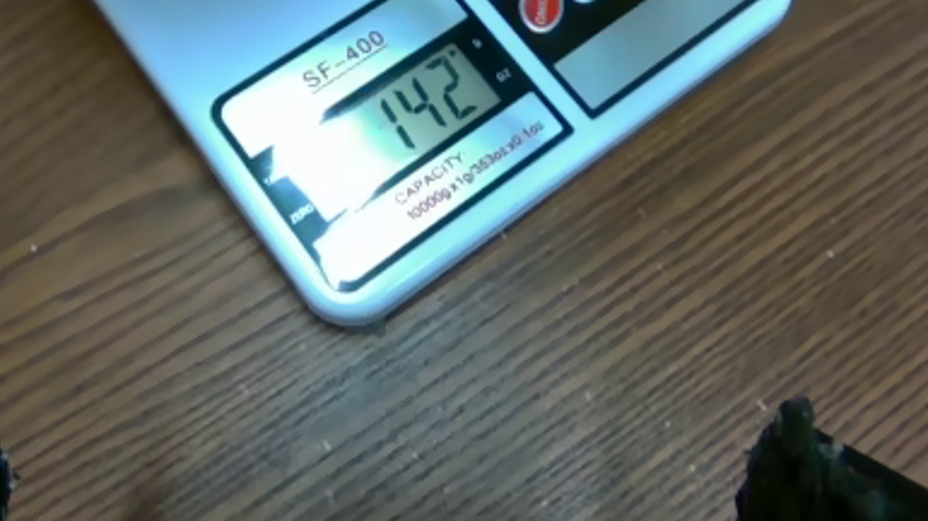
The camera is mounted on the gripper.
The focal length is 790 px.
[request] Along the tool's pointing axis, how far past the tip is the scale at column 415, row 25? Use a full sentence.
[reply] The approach-axis offset between the TCP and the scale at column 415, row 25 is 11.8 cm.
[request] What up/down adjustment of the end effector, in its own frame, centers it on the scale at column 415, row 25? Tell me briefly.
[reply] It's 2.2 cm up in the gripper's frame.
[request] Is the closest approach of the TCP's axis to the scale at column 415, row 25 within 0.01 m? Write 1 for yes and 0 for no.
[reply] 0
